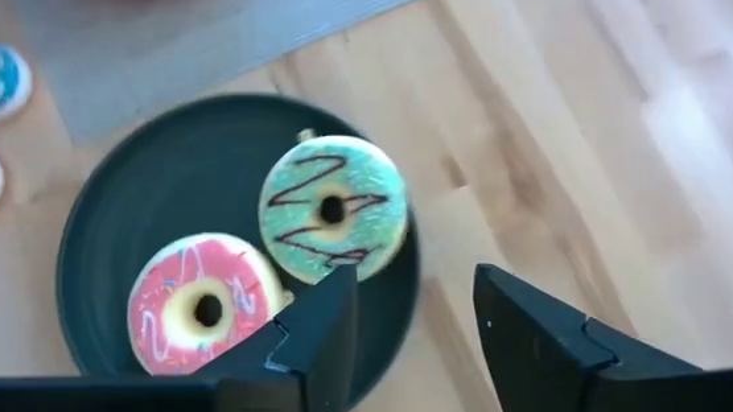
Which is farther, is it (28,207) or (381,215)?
(28,207)

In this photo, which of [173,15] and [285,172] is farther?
[173,15]

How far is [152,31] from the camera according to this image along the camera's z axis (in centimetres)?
29.1

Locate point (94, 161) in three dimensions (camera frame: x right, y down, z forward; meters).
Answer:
(-0.169, -0.027, 0.273)

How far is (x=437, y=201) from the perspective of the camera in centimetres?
27.3

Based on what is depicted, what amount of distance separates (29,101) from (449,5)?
281 mm

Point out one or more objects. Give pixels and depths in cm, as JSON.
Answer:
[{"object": "black plate", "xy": [108, 217], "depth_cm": 26.0}]

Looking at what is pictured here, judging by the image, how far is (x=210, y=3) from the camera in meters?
0.30

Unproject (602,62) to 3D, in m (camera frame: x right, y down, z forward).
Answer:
(0.166, -0.101, 0.296)

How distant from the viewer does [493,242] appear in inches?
10.59

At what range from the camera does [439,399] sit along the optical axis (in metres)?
0.25

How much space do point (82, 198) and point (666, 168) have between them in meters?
0.37

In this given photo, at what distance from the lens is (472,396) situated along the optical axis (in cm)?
25.2

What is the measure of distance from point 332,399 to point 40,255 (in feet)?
0.87

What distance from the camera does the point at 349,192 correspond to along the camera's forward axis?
0.739 ft

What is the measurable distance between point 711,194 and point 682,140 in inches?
1.63

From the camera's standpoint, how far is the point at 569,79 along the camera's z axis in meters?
0.29

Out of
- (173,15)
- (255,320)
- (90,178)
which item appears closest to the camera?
(255,320)
